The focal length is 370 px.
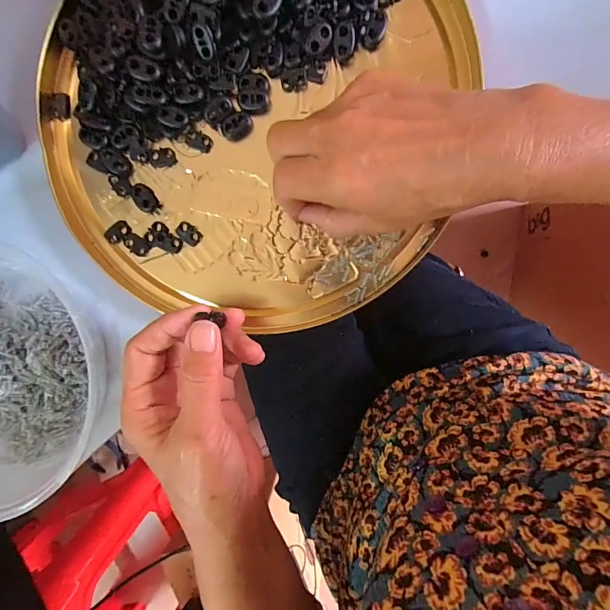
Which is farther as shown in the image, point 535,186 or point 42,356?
point 42,356

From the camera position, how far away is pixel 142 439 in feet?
0.684

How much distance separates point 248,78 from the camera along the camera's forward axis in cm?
25.8

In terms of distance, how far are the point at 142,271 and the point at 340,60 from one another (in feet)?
0.669

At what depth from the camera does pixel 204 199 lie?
27.3 centimetres

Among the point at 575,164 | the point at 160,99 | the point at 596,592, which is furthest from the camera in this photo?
the point at 160,99

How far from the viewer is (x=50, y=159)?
0.271m

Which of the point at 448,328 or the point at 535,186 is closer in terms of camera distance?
the point at 535,186

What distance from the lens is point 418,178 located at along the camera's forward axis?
0.616 feet

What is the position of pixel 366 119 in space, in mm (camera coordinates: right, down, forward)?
(31, -92, 187)

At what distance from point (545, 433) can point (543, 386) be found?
0.081 m

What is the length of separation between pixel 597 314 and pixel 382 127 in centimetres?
64.4

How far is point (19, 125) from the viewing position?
27.7 cm

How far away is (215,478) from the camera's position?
200 mm

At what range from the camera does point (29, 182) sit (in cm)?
28.3

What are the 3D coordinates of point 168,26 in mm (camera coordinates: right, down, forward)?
(-87, -178, 240)

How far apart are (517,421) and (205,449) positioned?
0.217 metres

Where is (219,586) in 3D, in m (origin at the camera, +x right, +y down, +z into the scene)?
(-0.052, 0.170, 0.227)

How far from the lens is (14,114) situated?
0.900 feet

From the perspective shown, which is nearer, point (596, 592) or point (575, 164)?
point (596, 592)

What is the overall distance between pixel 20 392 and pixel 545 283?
34.49 inches

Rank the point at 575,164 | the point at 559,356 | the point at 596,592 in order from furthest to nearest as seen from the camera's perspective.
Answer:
the point at 559,356 → the point at 575,164 → the point at 596,592

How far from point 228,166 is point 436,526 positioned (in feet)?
0.881
